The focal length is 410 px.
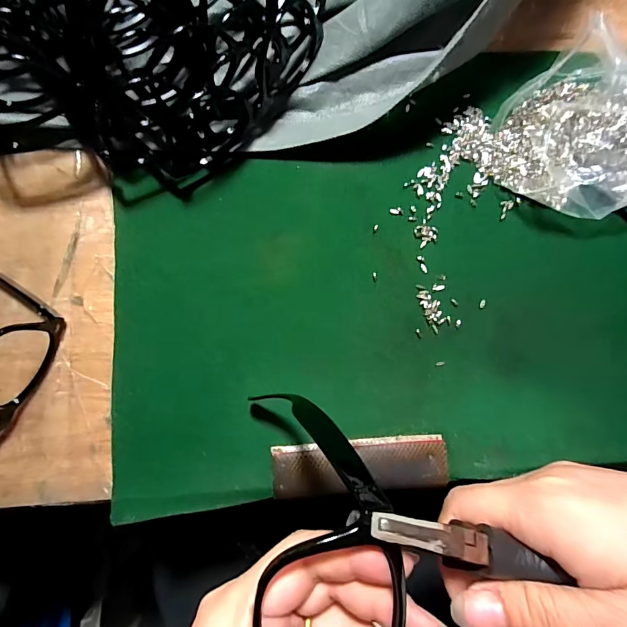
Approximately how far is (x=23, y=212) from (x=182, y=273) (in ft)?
0.402

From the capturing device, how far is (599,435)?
11.35 inches

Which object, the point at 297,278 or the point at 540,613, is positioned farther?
the point at 297,278

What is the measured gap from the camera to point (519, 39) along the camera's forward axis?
1.051 ft

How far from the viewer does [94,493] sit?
268 mm

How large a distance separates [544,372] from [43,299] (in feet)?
1.170

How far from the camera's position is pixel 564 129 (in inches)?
11.80

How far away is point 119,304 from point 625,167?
371 mm

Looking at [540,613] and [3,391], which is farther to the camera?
[3,391]

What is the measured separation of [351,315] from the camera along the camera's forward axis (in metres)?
0.290

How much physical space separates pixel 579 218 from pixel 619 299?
68 mm

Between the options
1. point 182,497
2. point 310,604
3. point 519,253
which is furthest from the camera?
point 519,253

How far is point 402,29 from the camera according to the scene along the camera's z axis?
0.275 meters

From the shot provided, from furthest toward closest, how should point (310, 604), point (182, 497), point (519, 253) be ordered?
point (519, 253) → point (182, 497) → point (310, 604)

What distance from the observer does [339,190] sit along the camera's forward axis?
0.984 feet

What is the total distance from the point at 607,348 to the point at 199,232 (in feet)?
1.014

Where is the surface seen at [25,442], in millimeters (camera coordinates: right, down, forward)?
(-191, 85, 271)

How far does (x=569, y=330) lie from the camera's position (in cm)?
30.0

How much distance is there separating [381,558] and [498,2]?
34.7 cm

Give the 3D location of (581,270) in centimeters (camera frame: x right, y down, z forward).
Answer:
(19.7, -3.2, 30.0)

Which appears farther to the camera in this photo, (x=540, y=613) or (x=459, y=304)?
(x=459, y=304)

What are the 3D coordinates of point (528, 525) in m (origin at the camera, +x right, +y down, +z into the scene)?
(0.073, 0.072, 0.138)

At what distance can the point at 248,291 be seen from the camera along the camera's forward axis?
11.22 inches
